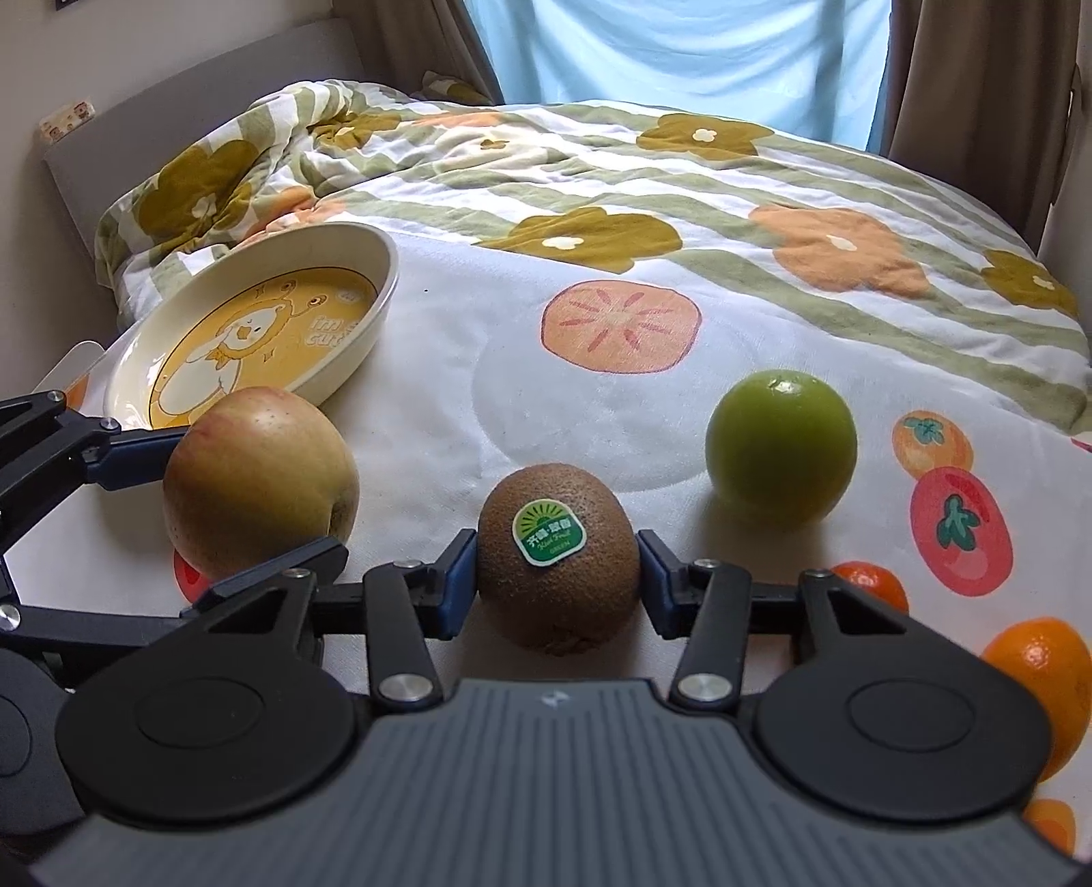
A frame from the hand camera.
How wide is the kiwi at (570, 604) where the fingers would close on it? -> 41 millimetres
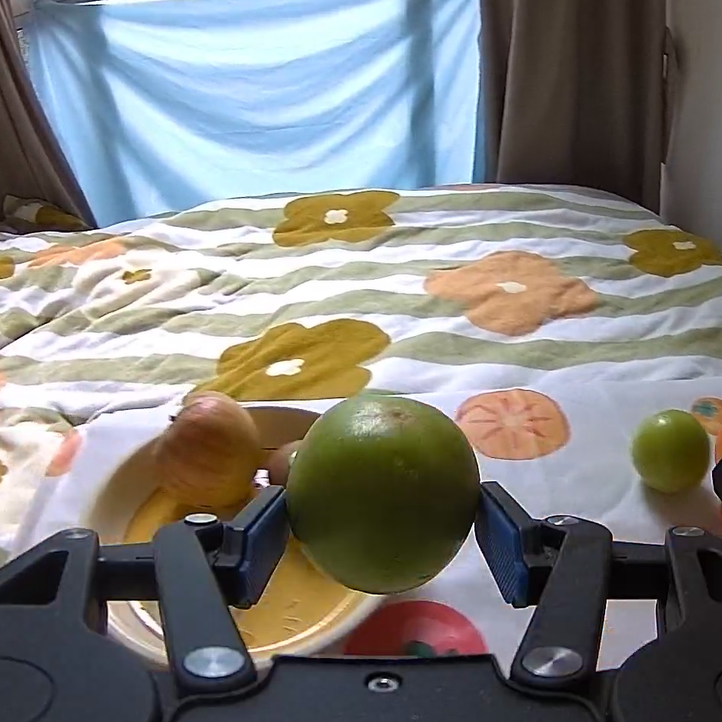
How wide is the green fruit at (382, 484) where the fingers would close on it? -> 45 millimetres
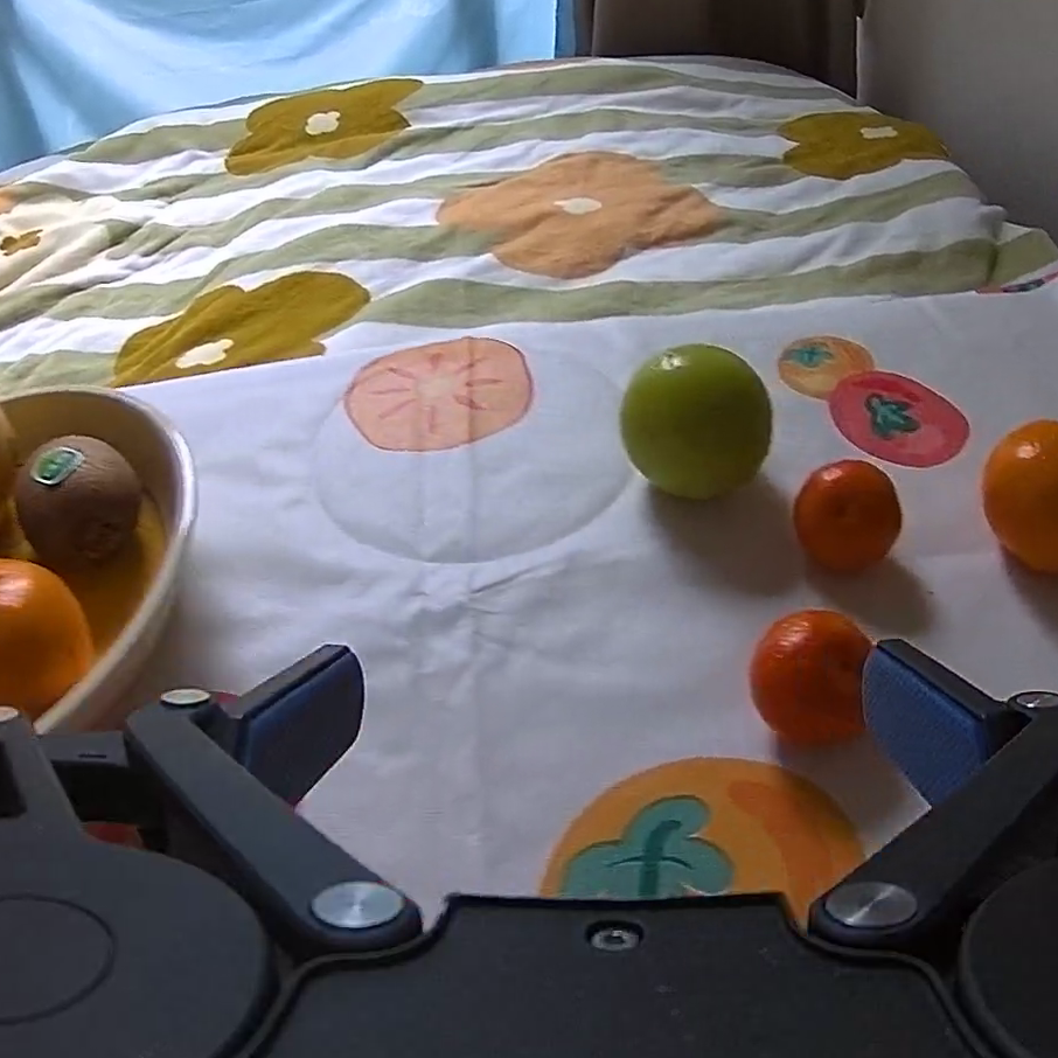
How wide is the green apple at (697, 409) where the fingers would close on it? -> 52 millimetres
